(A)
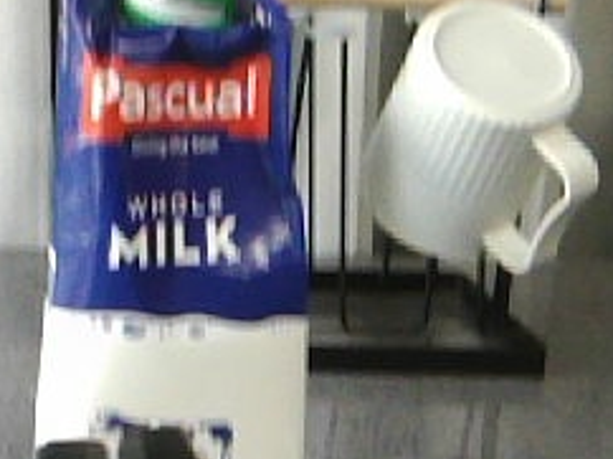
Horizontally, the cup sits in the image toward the right.
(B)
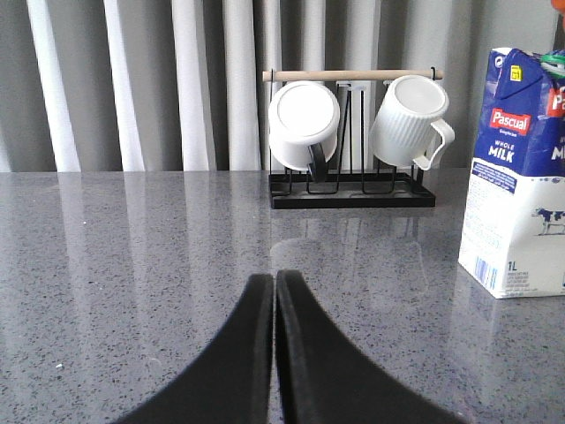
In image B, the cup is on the right.
